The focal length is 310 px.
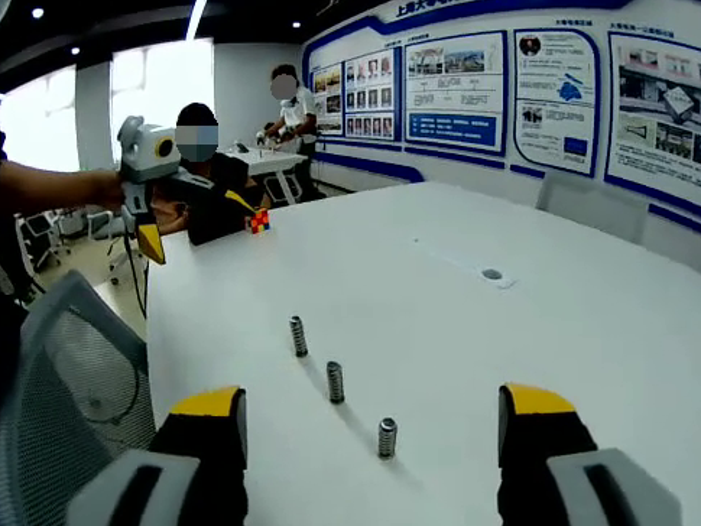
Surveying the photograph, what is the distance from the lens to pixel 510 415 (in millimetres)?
70

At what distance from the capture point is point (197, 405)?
0.080 m

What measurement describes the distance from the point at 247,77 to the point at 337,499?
5.059 metres

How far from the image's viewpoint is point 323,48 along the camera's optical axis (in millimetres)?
3623

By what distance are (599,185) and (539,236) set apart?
365mm

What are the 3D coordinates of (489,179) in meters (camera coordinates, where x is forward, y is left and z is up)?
(2.284, -1.147, 0.687)

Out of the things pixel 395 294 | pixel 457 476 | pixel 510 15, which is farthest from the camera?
pixel 510 15

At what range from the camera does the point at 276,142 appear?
105.10 inches

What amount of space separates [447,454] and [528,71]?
2396 mm

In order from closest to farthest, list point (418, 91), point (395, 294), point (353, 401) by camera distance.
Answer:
point (353, 401) < point (395, 294) < point (418, 91)

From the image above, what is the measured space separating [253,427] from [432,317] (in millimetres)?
293

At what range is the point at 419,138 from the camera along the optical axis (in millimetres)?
2767

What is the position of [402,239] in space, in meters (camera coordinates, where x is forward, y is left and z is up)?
(0.713, -0.123, 0.056)

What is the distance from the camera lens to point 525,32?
1.473 m

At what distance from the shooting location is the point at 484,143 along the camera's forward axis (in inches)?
86.16

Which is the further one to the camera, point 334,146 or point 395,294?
point 334,146

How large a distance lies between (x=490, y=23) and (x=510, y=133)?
95.5 cm

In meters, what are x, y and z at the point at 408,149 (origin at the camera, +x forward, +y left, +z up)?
(2.956, -0.586, 1.170)

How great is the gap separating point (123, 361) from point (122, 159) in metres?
0.275

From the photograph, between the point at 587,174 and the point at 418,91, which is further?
the point at 418,91

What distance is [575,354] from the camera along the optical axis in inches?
12.85

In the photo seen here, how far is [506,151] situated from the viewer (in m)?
2.042

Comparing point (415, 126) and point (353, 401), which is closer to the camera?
point (353, 401)
